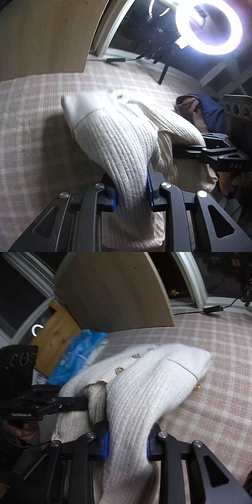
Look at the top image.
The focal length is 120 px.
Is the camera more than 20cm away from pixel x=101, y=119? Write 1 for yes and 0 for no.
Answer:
0
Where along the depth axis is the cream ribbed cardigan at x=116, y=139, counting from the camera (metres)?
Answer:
0.094
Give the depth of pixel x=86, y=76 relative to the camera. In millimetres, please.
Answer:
303
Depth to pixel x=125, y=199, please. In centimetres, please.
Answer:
7.5
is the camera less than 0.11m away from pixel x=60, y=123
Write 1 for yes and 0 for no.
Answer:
0
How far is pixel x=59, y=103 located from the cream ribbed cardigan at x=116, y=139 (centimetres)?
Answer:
20.6
